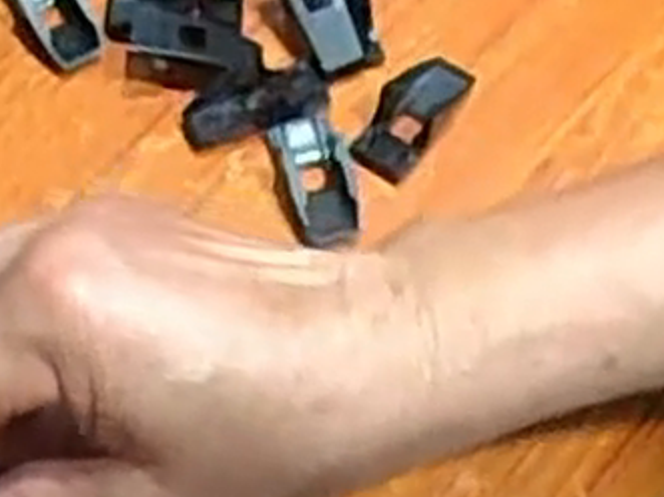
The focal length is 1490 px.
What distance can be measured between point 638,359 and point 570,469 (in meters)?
0.07

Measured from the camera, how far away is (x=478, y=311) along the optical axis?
31.5 centimetres

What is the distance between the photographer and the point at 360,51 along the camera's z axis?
1.448 feet

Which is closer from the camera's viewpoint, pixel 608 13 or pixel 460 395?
pixel 460 395

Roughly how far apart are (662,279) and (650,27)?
0.535 feet

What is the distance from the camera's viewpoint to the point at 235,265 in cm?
32.0

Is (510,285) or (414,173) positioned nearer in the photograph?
(510,285)

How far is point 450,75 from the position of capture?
44.4cm

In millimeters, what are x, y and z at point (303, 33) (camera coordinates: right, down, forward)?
(-9, -65, 451)

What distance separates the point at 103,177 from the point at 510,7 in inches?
5.39

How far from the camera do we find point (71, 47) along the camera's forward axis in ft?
1.48

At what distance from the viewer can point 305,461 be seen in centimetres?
31.0

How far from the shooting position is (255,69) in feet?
1.45

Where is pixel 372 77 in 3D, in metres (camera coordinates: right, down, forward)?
(0.012, -0.051, 0.447)

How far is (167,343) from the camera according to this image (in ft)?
0.98

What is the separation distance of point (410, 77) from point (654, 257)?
143 mm

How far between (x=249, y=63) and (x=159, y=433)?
0.546 ft

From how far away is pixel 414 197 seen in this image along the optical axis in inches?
16.77

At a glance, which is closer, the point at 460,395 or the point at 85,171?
the point at 460,395

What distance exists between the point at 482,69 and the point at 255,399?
0.588 ft

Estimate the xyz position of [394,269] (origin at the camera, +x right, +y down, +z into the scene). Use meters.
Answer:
(0.013, 0.005, 0.326)
